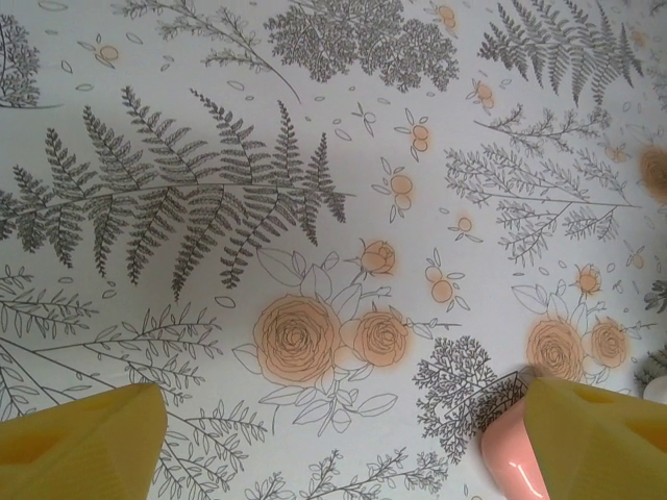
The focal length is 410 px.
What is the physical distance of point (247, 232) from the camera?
0.19 meters

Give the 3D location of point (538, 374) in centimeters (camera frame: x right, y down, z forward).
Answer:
(10.9, 6.7, 21.9)

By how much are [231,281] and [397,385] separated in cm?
9.2

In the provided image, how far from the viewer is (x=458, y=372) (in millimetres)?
205

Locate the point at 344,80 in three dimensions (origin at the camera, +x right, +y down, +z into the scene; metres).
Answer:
(0.004, -0.095, 0.227)

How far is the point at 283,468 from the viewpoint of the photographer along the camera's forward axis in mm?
170

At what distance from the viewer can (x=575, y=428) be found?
7.7cm

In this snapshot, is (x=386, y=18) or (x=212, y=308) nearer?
(x=212, y=308)

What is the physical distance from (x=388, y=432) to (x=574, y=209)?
0.18 meters

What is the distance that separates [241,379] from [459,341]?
11.0cm

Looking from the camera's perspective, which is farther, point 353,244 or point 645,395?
point 645,395

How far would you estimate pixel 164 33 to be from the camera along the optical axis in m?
0.20

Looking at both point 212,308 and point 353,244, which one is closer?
point 212,308

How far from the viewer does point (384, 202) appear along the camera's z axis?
0.708 ft

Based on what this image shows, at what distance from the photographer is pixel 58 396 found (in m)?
0.15

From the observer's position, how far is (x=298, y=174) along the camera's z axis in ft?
0.67
